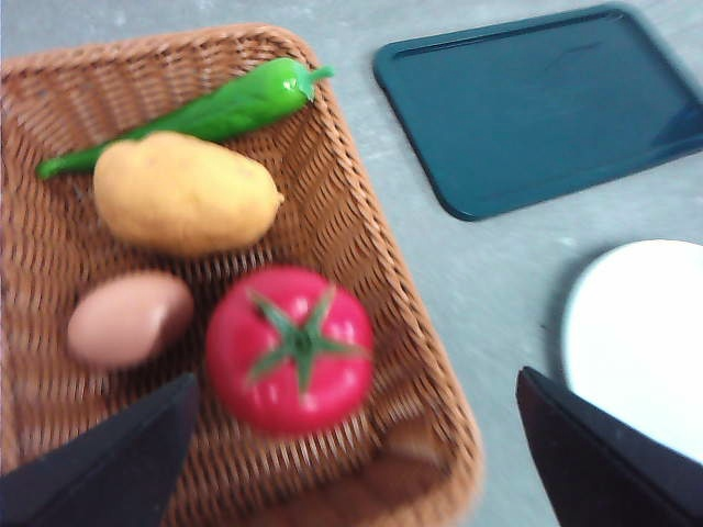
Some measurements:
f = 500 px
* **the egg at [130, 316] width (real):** 4.2 cm
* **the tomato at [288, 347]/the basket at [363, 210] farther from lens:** the basket
